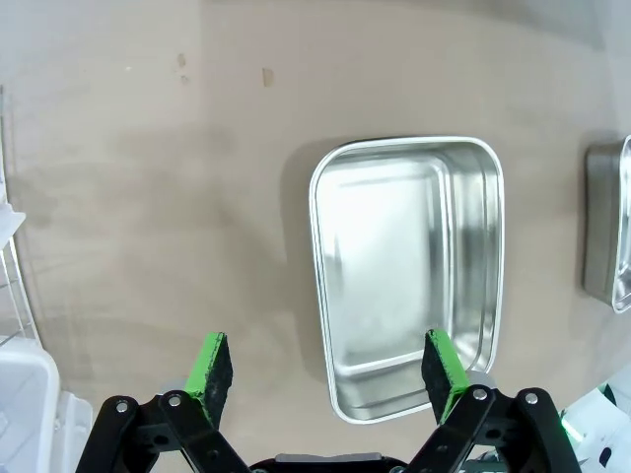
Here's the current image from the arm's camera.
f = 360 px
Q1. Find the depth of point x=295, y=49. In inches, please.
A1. 8.4 in.

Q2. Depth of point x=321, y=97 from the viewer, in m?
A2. 0.224 m.

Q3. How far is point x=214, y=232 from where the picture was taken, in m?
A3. 0.229 m.

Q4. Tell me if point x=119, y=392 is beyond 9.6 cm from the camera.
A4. Yes.

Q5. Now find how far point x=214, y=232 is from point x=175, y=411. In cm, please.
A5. 15.4 cm.

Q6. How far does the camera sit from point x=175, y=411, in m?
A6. 0.087 m.

